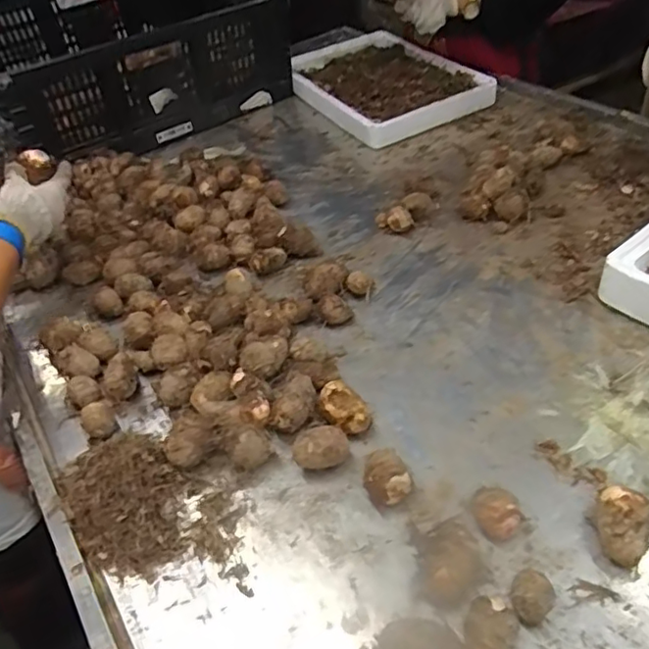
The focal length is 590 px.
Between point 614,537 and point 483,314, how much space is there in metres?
0.340

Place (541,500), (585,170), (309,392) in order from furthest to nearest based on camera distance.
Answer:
(585,170) > (309,392) > (541,500)

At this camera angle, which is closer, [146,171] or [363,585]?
[363,585]

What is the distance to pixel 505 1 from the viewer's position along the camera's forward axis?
130.3 centimetres

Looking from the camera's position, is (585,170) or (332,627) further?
(585,170)

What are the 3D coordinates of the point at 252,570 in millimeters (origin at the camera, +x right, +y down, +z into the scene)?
(-68, 232, 559)

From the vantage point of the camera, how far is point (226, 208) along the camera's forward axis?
0.981m

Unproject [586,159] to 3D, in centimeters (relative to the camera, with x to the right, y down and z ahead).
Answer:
(45.7, -28.8, 103.2)

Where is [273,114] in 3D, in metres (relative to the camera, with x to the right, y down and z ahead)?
(-0.121, -0.492, 1.387)

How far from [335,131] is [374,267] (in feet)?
1.593

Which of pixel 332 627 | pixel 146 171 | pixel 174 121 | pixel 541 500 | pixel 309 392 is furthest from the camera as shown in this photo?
pixel 174 121

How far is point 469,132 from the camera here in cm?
118.8

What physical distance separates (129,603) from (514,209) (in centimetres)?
75.1

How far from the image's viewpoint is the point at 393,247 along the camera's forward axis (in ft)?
3.041

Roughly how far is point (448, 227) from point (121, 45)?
29.42 inches

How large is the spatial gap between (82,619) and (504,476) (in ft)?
1.366

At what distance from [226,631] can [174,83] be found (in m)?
1.111

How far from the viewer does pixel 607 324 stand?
752 mm

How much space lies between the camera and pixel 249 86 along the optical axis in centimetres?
138.9

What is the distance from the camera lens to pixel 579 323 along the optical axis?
75.9 cm

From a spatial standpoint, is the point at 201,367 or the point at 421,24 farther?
the point at 421,24

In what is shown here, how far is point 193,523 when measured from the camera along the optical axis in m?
0.602

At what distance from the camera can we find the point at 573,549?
1.752 ft
